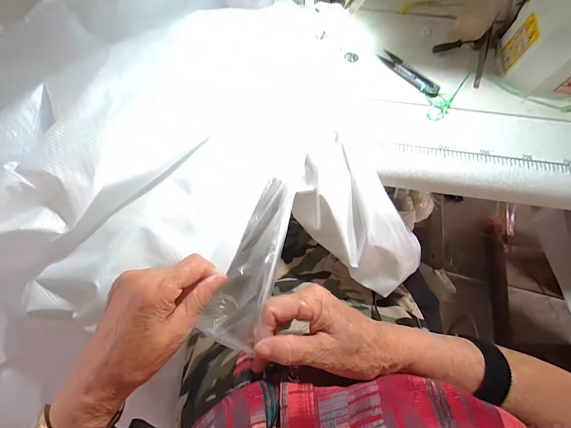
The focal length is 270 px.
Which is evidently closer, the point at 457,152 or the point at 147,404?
the point at 457,152

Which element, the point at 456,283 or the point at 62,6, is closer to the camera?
the point at 62,6

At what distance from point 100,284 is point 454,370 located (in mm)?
311

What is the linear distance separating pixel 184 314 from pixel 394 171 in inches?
10.94

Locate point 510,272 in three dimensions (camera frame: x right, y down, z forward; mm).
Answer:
(750, 195, 886)

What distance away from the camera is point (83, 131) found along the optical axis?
23.4 centimetres

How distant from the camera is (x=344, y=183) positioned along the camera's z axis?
0.314 meters

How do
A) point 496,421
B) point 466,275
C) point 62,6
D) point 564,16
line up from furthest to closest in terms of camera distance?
point 466,275, point 62,6, point 564,16, point 496,421

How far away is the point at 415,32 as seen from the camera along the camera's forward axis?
1.304ft

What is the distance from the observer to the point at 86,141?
9.22 inches

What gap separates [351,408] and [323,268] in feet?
0.830

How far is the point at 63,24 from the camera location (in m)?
0.371

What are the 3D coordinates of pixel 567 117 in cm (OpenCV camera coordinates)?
(35.6, -12.2, 33.6)

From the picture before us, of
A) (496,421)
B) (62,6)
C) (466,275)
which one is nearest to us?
(496,421)

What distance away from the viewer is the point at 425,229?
86.4 centimetres

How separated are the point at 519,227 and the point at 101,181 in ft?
3.631

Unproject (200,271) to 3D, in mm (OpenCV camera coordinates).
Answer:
(-70, 47, 218)

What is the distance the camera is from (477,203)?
2.985 feet

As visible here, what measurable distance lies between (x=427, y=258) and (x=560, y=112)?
1.909 ft

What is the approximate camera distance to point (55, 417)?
191 millimetres

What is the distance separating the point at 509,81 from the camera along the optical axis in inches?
13.69

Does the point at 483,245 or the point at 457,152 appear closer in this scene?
the point at 457,152

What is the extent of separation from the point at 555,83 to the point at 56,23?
0.663 m
